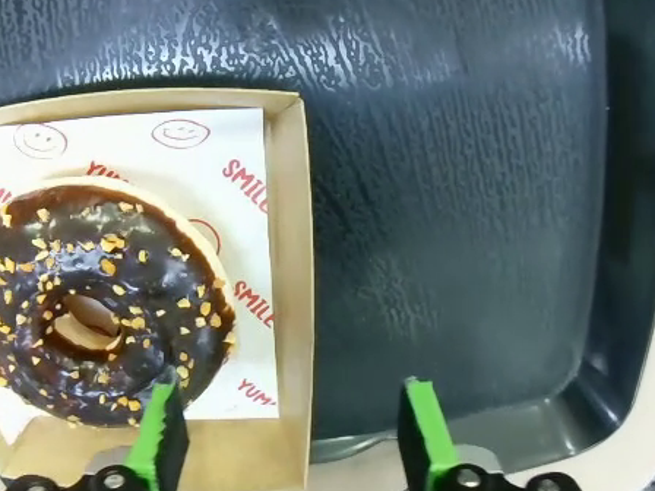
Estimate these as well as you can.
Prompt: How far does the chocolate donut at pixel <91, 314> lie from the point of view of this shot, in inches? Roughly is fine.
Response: 6 inches

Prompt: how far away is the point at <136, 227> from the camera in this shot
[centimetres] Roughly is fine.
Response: 13 centimetres

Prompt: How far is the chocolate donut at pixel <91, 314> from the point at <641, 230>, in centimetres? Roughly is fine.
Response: 20 centimetres

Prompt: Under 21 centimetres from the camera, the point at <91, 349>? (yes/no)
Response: yes

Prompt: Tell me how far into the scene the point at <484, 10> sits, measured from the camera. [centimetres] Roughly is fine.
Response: 16 centimetres

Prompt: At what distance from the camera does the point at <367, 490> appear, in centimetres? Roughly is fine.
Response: 22 centimetres

